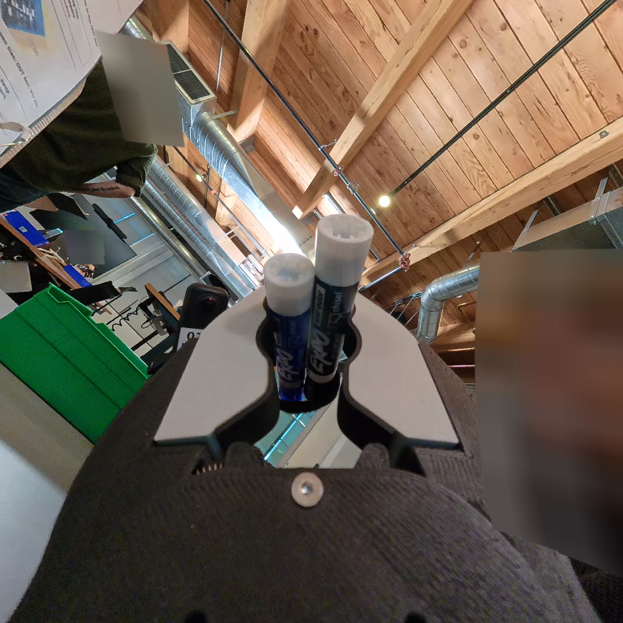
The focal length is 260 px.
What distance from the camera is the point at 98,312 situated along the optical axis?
12.852ft

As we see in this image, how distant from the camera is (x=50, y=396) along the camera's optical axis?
35.4 cm

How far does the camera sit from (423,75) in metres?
2.01

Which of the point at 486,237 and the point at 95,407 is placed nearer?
the point at 95,407

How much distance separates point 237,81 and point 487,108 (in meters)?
2.40

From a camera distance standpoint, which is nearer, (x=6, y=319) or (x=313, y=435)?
(x=6, y=319)

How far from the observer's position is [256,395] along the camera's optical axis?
0.07 m

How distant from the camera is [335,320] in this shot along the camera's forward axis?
10.9cm

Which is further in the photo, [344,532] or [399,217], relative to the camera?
[399,217]

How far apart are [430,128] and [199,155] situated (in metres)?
4.03

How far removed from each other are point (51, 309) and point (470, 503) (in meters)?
0.50

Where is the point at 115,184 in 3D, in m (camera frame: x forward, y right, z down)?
(1.260, -0.946, -0.614)

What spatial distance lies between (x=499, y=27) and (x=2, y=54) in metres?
2.53

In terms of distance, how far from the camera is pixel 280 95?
2.23 m

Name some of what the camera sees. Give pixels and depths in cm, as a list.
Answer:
- wood ceiling (438, 101): 205.2 cm

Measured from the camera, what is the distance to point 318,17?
2212 mm

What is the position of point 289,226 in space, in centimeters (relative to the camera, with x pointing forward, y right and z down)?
(304.4, -25.5, -98.5)

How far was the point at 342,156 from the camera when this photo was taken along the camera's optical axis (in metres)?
2.48
